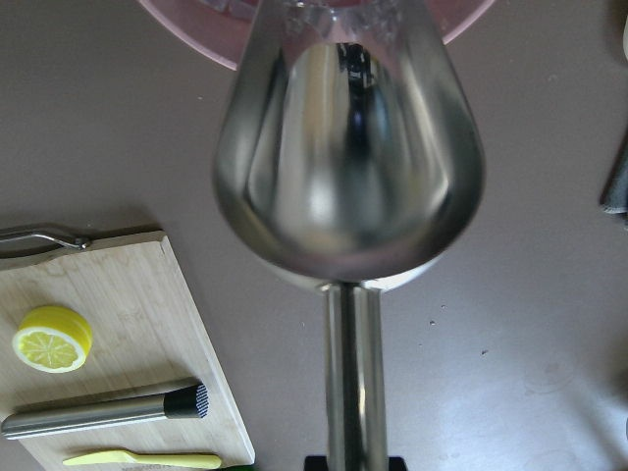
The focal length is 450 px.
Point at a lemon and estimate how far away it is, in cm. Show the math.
Location: (53, 338)
Edges: (22, 324), (86, 356)
Span in the image = sqrt((86 - 22)^2 + (356 - 324)^2) = 72 px
True span ≈ 5.7 cm
Distance from the camera = focal length * true span / span in the image = 450 * 5.7 / 72 = 35.6 cm
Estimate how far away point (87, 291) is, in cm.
37.8
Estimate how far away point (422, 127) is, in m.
0.12
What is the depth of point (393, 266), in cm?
12.0
